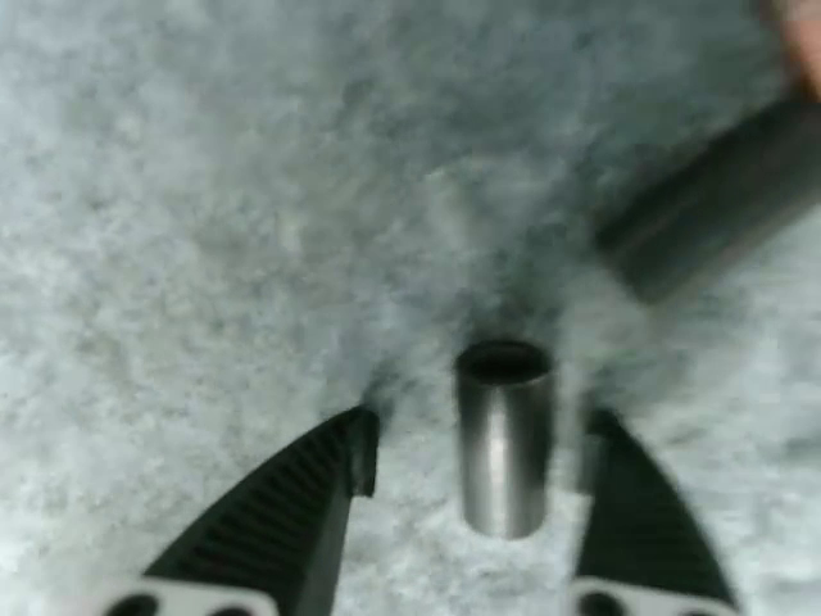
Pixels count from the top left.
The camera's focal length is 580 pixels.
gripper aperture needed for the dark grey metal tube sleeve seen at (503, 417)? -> roughly 0.7 inches
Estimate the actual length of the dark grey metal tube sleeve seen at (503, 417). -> roughly 1.6 inches
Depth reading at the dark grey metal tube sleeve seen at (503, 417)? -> roughly 4.2 inches
